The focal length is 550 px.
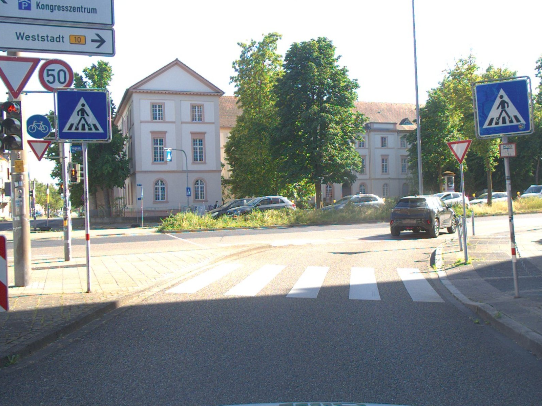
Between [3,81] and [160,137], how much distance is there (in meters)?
47.6

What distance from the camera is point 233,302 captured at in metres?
8.17

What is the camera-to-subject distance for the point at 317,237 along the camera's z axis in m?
21.5

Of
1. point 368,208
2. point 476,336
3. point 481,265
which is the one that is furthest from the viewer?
point 368,208

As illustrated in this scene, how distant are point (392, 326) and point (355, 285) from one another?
3154mm

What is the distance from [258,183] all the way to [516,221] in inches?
1327

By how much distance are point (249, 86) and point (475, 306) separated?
52013 millimetres

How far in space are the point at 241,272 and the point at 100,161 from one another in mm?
45498

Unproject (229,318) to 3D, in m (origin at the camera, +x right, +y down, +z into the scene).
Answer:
(-0.54, 1.43, 7.16)

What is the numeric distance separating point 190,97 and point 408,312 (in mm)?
52417

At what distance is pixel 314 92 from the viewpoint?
2089 inches

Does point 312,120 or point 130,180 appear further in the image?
point 130,180

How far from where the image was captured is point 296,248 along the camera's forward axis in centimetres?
1691

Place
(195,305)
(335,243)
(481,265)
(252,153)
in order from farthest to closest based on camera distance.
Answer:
(252,153) → (335,243) → (481,265) → (195,305)

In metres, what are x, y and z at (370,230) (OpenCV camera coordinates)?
(4.55, 1.20, 24.93)

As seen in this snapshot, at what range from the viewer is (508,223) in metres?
27.8

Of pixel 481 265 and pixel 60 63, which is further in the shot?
pixel 481 265

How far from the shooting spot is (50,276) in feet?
36.9

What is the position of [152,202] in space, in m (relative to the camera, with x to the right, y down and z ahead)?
(-12.06, -0.08, 56.17)

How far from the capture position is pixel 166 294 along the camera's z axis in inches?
347

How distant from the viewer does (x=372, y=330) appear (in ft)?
21.5

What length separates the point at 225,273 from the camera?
11.3 meters

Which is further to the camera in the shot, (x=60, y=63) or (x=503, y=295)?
(x=60, y=63)
